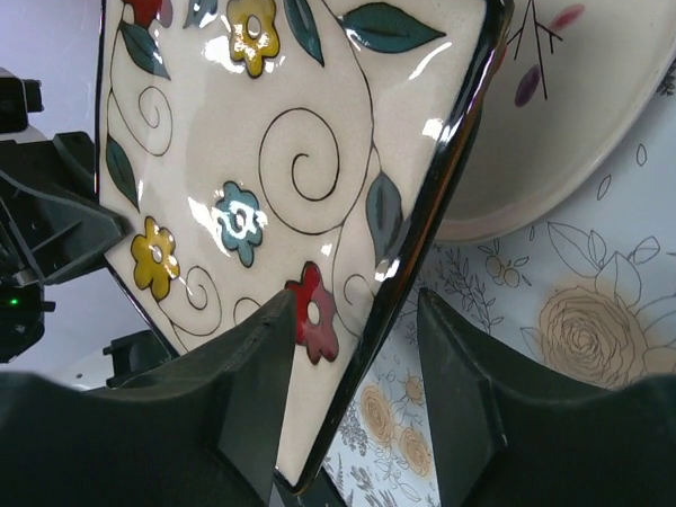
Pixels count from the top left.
Query: How far forward must the end effector still travel before its fingertips draw even with the pale round plate at (597, 36)? [meters] Leave out the unit.
Result: 0.055
Query: Check whether the pale round plate at (597, 36) lies right of the TCP. (Y/N)
Result: Y.
